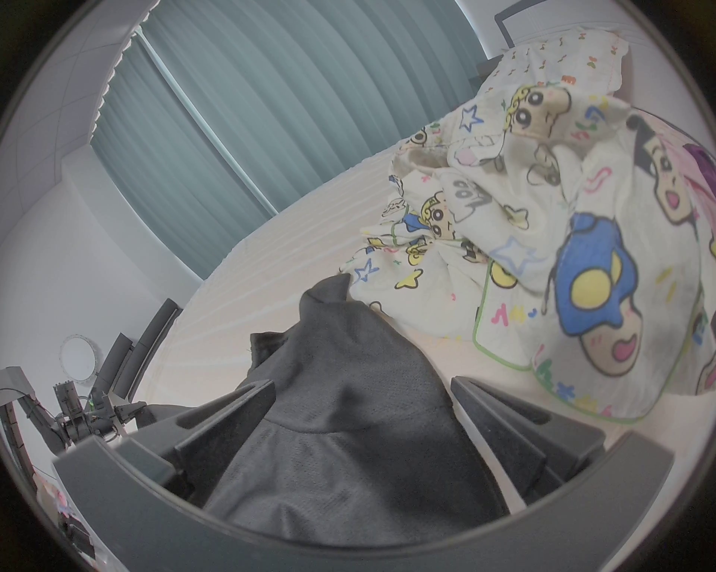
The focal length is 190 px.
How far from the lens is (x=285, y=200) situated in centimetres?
134.0

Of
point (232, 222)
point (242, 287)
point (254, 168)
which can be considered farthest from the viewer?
point (232, 222)

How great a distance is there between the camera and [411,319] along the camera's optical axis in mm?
123

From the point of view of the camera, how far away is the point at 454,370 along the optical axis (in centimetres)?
9.5

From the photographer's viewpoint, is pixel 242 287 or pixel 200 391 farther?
pixel 242 287

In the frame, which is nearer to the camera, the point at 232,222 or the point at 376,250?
the point at 376,250

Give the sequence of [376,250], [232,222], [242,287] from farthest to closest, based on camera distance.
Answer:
[232,222] > [242,287] > [376,250]

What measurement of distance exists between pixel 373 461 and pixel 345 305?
9.4 cm

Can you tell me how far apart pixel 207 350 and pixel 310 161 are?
1277 millimetres

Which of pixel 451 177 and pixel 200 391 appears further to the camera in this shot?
pixel 200 391

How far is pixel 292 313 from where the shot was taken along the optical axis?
221mm

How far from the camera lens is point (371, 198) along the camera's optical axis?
0.358 metres

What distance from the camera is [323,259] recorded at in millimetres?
275

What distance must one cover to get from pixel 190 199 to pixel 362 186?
178.5 cm

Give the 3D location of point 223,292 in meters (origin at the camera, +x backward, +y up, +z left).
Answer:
(-0.497, -0.019, 0.394)

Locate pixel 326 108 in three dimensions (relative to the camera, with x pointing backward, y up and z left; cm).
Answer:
(-90.1, 106.7, 18.9)

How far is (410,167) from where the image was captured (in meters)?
0.162

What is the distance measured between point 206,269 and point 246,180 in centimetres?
129.3

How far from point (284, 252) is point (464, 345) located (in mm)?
400

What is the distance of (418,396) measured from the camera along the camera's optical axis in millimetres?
84

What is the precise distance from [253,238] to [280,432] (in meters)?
1.063

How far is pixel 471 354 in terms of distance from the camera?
0.313 feet

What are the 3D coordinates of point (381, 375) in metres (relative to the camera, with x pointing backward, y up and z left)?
(-0.099, -0.049, -0.013)
